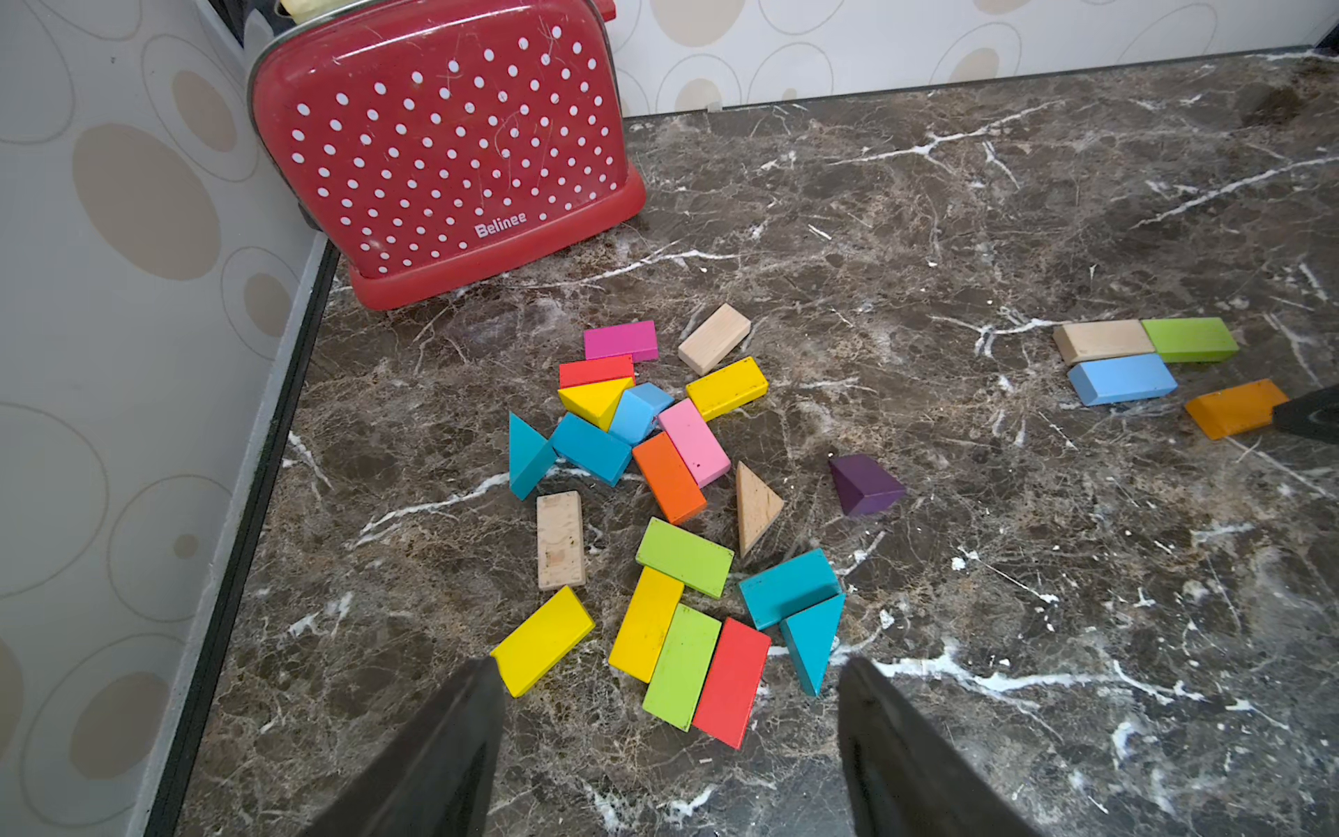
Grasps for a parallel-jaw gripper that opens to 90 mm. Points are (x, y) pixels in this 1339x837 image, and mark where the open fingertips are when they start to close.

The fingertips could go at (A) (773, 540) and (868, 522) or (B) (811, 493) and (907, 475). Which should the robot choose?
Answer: B

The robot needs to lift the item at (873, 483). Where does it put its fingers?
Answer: [[817, 505], [910, 488]]

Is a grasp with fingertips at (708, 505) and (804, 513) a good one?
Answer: Yes

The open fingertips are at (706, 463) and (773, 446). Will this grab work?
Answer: No

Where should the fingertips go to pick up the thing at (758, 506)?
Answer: [[722, 514], [791, 510]]

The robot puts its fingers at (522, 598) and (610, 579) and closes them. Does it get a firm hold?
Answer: Yes

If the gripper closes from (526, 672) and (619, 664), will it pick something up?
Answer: No

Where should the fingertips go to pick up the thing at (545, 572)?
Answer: [[529, 593], [603, 577]]

